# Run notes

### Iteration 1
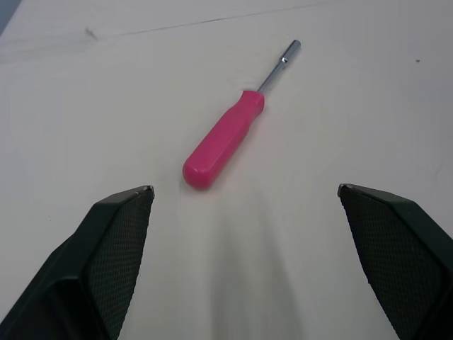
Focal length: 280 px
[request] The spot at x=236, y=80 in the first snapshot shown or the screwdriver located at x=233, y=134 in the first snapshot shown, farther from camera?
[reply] Measured from the camera, the farther of the spot at x=236, y=80 in the first snapshot shown and the screwdriver located at x=233, y=134 in the first snapshot shown is the spot at x=236, y=80 in the first snapshot shown.

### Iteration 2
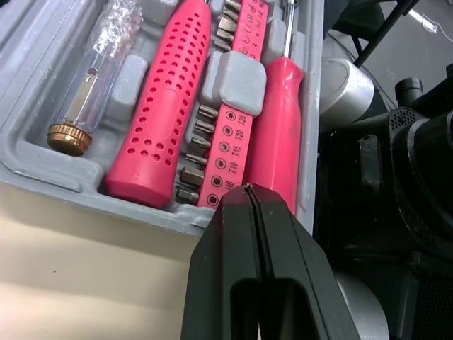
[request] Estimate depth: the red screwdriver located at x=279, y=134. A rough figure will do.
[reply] The distance between the lens and the red screwdriver located at x=279, y=134 is 12 centimeters.
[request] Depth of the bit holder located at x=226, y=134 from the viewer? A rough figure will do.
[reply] The depth of the bit holder located at x=226, y=134 is 11 centimeters.
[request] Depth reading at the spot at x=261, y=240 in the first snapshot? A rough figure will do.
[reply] Along the camera's viewing axis, the spot at x=261, y=240 in the first snapshot is 16 centimeters out.
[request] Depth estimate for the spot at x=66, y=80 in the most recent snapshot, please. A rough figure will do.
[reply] In camera coordinates, the spot at x=66, y=80 in the most recent snapshot has a depth of 10 centimeters.
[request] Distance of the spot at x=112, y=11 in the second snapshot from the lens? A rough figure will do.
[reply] In camera coordinates, the spot at x=112, y=11 in the second snapshot has a depth of 11 centimeters.
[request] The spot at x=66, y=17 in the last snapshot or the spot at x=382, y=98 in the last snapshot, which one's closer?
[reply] Of the spot at x=382, y=98 in the last snapshot and the spot at x=66, y=17 in the last snapshot, the shallower in depth is the spot at x=66, y=17 in the last snapshot.
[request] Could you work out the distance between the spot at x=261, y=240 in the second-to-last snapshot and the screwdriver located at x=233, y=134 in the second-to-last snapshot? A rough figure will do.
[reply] In the real scene, the spot at x=261, y=240 in the second-to-last snapshot and the screwdriver located at x=233, y=134 in the second-to-last snapshot are separated by 7 centimeters, point to point.
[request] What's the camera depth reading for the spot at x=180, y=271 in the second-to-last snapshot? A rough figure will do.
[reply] The z-distance from the camera to the spot at x=180, y=271 in the second-to-last snapshot is 15 centimeters.
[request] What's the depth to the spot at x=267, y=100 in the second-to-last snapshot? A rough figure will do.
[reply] The spot at x=267, y=100 in the second-to-last snapshot is at a depth of 22 centimeters.
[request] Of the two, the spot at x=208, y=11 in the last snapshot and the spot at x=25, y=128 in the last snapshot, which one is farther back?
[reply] In terms of distance to the camera, between the spot at x=208, y=11 in the last snapshot and the spot at x=25, y=128 in the last snapshot the larger belongs to the spot at x=208, y=11 in the last snapshot.
